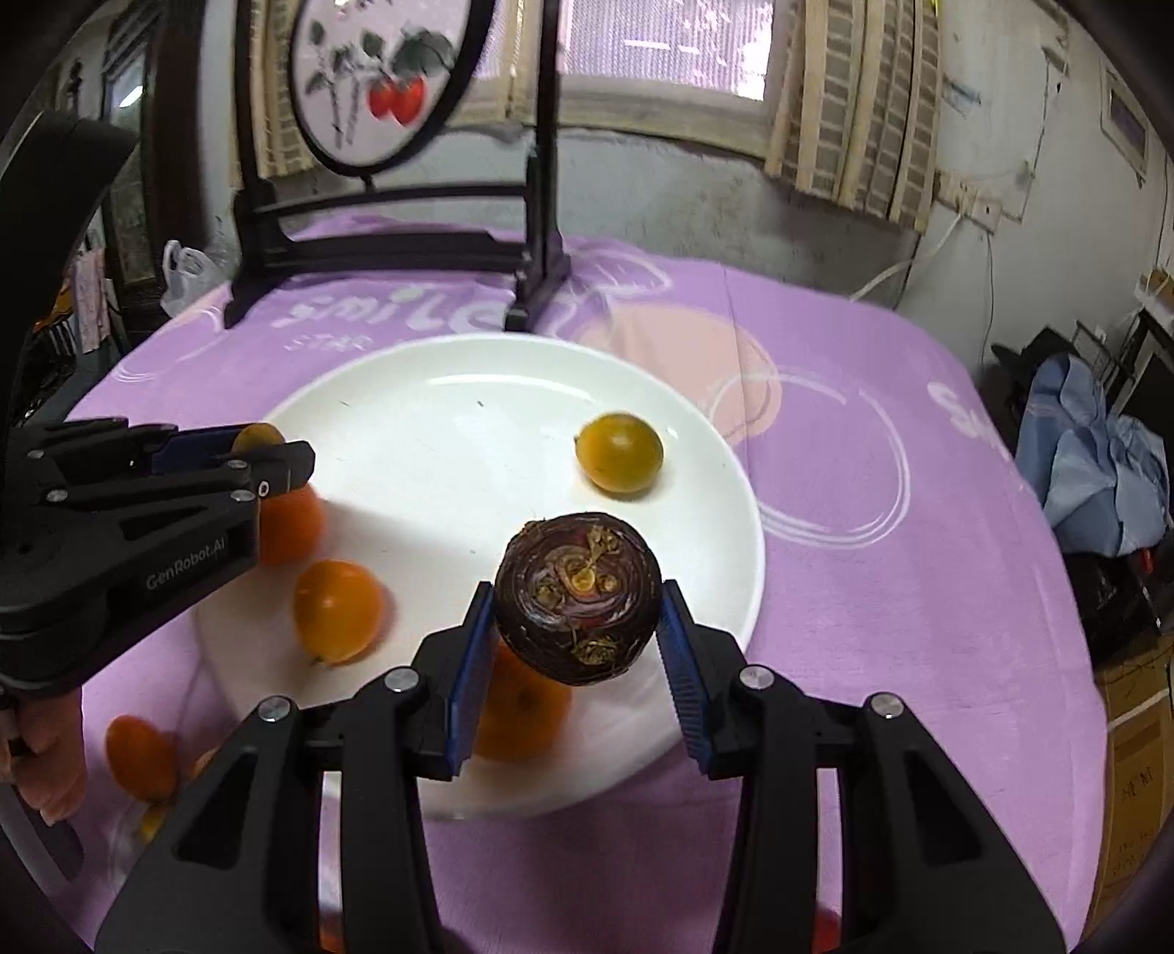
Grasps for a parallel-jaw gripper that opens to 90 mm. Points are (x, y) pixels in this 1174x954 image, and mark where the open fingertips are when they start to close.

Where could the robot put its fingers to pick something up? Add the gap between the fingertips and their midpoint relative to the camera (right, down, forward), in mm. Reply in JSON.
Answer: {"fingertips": [[558, 459], [672, 470]], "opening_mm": 56, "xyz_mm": [17, -8, 221]}

